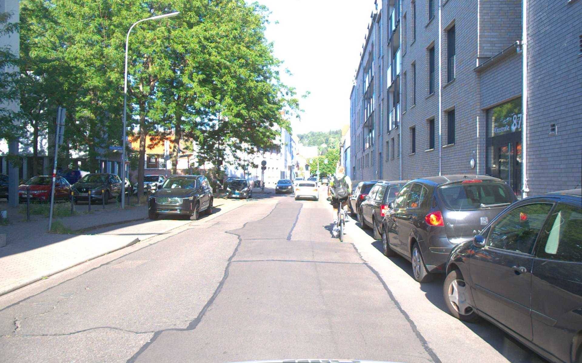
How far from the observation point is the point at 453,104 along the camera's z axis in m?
17.2

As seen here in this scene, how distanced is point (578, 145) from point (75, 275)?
373 inches

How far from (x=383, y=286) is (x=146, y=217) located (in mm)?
15398

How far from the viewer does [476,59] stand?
48.8 feet

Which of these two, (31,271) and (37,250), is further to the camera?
(37,250)

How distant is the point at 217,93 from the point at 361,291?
25.5 metres

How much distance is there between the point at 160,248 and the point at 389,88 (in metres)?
23.0

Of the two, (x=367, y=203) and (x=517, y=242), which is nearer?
(x=517, y=242)

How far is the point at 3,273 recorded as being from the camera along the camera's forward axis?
8.17m

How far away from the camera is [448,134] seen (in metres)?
18.3

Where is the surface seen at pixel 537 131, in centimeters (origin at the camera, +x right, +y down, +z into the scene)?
(543, -101, 1100)

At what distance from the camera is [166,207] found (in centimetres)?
1930

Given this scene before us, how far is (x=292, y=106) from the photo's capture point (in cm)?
3331

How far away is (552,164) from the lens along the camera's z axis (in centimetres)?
1037

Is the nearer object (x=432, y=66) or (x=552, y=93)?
(x=552, y=93)

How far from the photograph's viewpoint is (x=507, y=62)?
12.9m

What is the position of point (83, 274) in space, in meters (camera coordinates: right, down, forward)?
(-3.62, 1.57, 8.36)

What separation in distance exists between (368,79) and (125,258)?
38737 millimetres

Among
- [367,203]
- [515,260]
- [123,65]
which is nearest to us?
[515,260]

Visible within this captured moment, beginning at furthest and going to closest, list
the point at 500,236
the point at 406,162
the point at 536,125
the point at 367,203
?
1. the point at 406,162
2. the point at 367,203
3. the point at 536,125
4. the point at 500,236

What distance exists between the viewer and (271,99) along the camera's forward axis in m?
32.4

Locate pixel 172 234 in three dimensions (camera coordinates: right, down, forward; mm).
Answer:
(-3644, 1574, 14486)

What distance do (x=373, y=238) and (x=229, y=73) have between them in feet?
49.6
